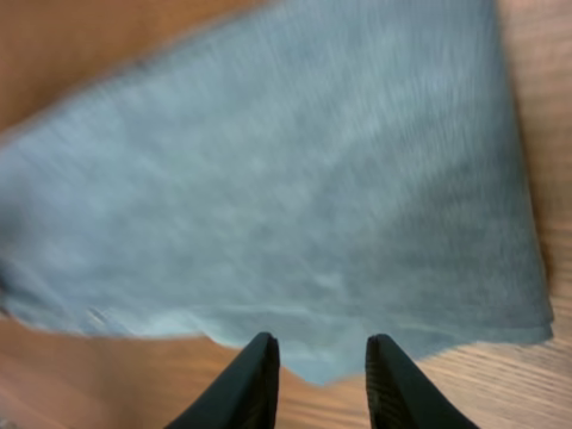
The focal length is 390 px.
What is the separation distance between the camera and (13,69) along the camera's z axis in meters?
0.386

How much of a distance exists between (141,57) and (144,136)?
58 mm

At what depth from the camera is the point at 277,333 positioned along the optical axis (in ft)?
0.968

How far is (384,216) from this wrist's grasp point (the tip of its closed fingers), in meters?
0.150

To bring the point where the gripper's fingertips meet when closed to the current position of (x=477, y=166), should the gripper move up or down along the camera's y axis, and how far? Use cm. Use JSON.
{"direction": "up", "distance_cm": 6.0}

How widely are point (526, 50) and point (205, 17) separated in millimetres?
195

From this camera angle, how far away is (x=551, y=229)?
7.38 inches

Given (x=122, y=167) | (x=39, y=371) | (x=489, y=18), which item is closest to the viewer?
(x=489, y=18)

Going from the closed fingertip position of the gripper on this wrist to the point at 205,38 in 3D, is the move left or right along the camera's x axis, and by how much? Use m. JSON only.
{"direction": "left", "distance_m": 0.062}

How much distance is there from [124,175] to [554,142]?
0.300 meters

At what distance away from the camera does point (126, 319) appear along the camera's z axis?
1.249 ft

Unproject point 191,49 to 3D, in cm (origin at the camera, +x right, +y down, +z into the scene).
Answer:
(-6.4, -11.3, 27.1)

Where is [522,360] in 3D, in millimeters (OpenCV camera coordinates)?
(139, 86, 213)

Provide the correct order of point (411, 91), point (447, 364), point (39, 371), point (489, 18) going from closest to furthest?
point (489, 18)
point (411, 91)
point (447, 364)
point (39, 371)

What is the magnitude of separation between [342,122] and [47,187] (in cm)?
27.8

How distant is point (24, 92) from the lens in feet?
1.270

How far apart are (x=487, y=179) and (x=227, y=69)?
178 mm

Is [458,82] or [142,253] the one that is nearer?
[458,82]

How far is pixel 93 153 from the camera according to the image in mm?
327

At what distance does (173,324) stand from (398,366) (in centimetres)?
31.9

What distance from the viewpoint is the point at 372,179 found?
229mm

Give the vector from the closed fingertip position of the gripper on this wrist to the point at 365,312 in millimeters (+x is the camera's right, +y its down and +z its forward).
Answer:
(46, 32, 164)

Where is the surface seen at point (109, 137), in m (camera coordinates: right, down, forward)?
(-0.138, -0.061, 0.317)

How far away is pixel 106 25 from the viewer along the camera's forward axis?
0.308 m

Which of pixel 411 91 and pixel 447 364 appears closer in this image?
pixel 411 91

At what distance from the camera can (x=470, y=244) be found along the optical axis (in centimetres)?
20.9

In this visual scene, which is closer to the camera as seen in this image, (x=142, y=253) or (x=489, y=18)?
(x=489, y=18)
